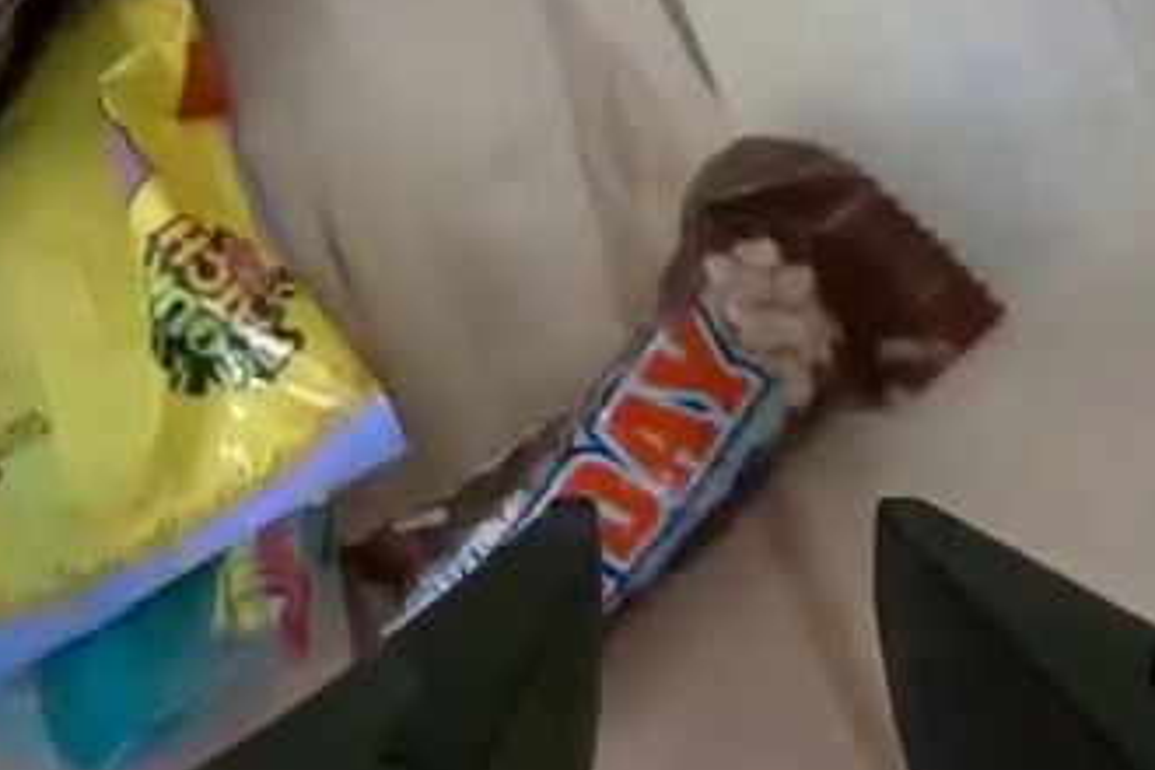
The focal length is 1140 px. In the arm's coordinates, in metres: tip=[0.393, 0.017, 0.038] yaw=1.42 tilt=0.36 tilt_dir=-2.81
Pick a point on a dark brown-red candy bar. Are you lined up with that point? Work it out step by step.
Dark brown-red candy bar: at (820, 306)
Going straight down, the gripper lands at: (760, 507)
Gap right in the picture ~ 0.007 m
Gap up in the picture ~ 0.022 m
Picture right, in the arm's axes = (cos(yaw), sin(yaw)) = (cos(1.42), sin(1.42)) = (0.150, 0.989)
Picture up, in the arm's axes = (-sin(yaw), cos(yaw)) = (-0.989, 0.150)
Move = gap right * picture right + gap up * picture up = 0.007 * (0.150, 0.989) + 0.022 * (-0.989, 0.150) = (-0.021, 0.010) m
New position = tip + move = (0.393, 0.017) + (-0.021, 0.010) = (0.372, 0.027) m
Length of the move = sqrt((-0.021)**2 + 0.010**2) = 0.023 m
Lined up (within 0.02 m)? 0.023 >= 0.02, so no
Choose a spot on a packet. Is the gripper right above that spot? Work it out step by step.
Packet: at (106, 393)
Going straight down, the gripper lands at: (760, 507)
Gap right in the picture ~ -0.085 m
Gap up in the picture ~ 0.011 m
Picture right, in the arm's axes = (cos(yaw), sin(yaw)) = (cos(1.42), sin(1.42)) = (0.150, 0.989)
Picture up, in the arm's axes = (-sin(yaw), cos(yaw)) = (-0.989, 0.150)
Move = gap right * picture right + gap up * picture up = -0.085 * (0.150, 0.989) + 0.011 * (-0.989, 0.150) = (-0.024, -0.082) m
New position = tip + move = (0.393, 0.017) + (-0.024, -0.082) = (0.369, -0.065) m
Length of the move = sqrt((-0.024)**2 + (-0.082)**2) = 0.085 m
Lined up (within 0.02 m)? 0.085 >= 0.02, so no
